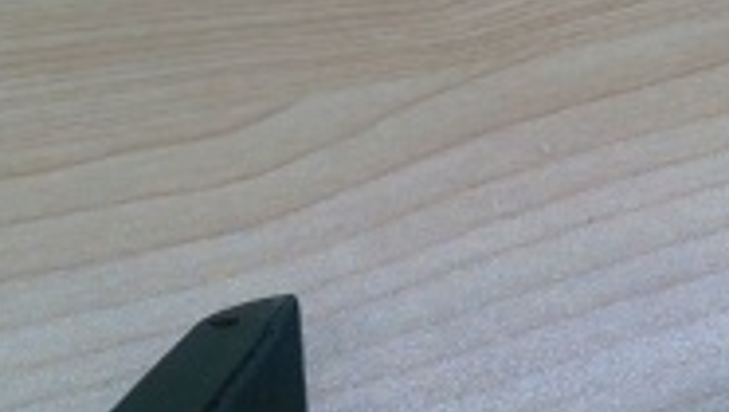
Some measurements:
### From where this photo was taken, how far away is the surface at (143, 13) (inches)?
It's roughly 6.2 inches from the lens.

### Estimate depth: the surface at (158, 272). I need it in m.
Roughly 0.127 meters.

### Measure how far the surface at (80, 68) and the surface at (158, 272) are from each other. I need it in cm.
Roughly 4.3 centimeters.

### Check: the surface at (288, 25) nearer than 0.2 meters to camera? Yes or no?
yes

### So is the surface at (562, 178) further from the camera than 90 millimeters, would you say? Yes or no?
yes

